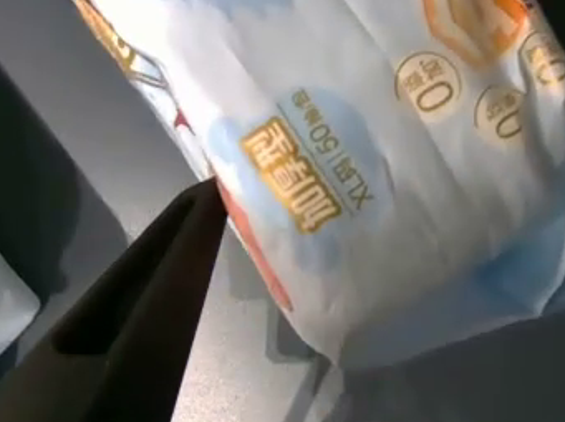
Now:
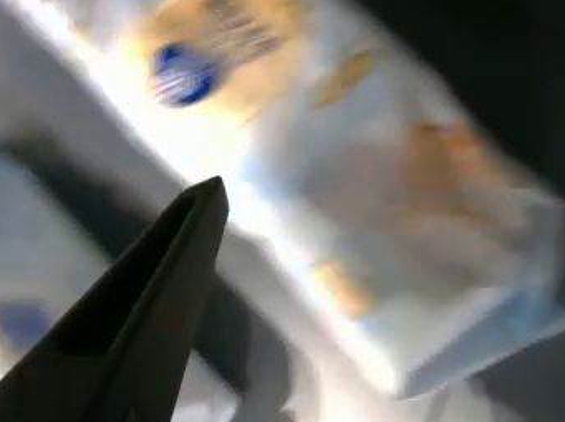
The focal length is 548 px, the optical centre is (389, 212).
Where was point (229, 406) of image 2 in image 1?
[25, 313]
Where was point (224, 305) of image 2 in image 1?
[42, 171]
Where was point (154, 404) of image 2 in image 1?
on the gripper
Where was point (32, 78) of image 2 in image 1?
out of view
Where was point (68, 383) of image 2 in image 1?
on the gripper
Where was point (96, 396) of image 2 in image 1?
on the gripper
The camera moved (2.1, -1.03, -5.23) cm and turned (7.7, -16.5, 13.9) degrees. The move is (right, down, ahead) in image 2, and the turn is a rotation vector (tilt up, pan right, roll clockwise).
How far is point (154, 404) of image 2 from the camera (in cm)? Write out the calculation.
Same point in image 1: it moves with the camera, so can't triangulate
Depth ≈ 8.9 cm
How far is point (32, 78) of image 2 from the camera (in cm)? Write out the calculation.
Same point in image 1: out of view, so can't triangulate
Depth ≈ 33.3 cm
